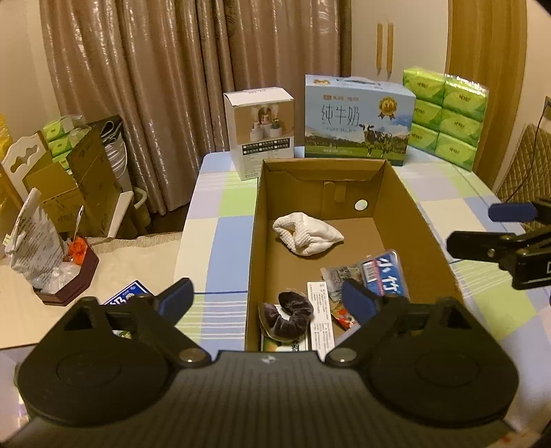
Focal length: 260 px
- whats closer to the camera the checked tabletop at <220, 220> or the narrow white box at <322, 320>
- the narrow white box
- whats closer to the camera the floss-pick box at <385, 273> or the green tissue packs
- the floss-pick box
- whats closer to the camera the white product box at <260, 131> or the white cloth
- the white cloth
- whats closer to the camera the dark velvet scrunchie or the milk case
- the dark velvet scrunchie
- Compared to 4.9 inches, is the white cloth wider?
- nope
